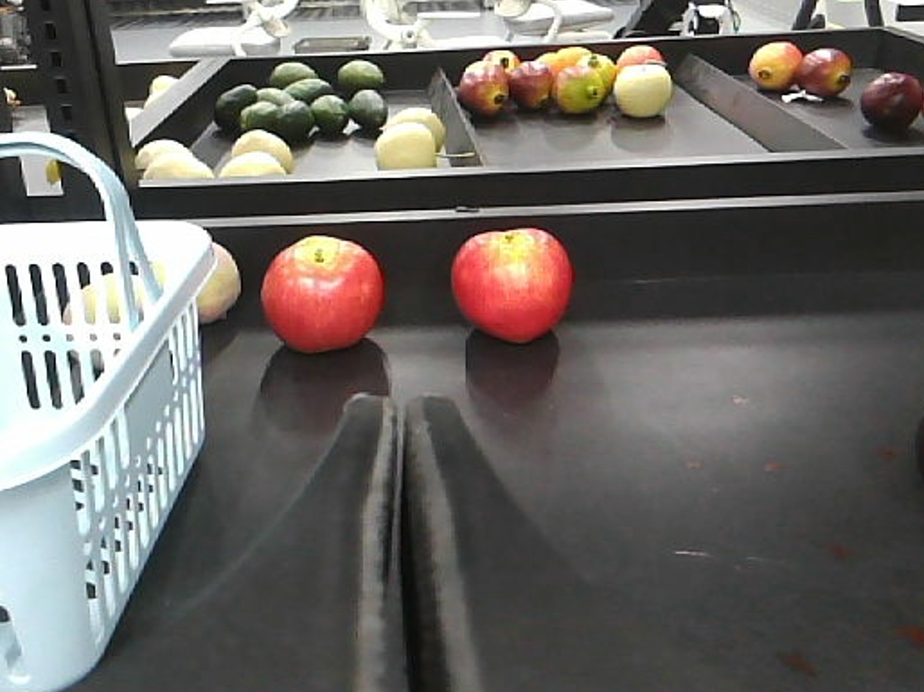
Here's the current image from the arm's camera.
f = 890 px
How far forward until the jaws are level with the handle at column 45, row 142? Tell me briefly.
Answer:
About 30.8 cm, forward only.
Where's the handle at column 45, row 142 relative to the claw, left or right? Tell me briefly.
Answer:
That's left.
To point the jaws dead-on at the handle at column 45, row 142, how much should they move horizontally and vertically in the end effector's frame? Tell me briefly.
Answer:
Go 16.1 cm left and 3.6 cm down.
